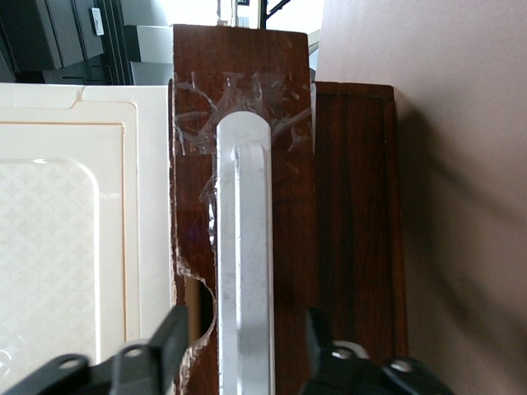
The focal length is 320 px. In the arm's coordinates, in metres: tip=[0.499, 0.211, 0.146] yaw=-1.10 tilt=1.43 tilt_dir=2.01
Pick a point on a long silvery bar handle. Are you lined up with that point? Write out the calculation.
Long silvery bar handle: pixel (243, 247)
Where the gripper would land if it went straight down: (242, 304)
Error right in the image ≈ 0.015 m
Error up in the image ≈ 0.035 m
Image right, in the arm's axes = (cos(yaw), sin(yaw)) = (cos(-1.10), sin(-1.10)) = (0.454, -0.891)
Image up, in the arm's axes = (-sin(yaw), cos(yaw)) = (0.891, 0.454)
Move = error right * image right + error up * image up = 0.015 * (0.454, -0.891) + 0.035 * (0.891, 0.454) = (0.038, 0.003) m
Goal = tip + move = (0.499, 0.211) + (0.038, 0.003) = (0.537, 0.214) m
Length of the move = sqrt(0.038^2 + 0.003^2) = 0.038 m
Lined up (within 0.02 m)? 0.038 >= 0.02, so no
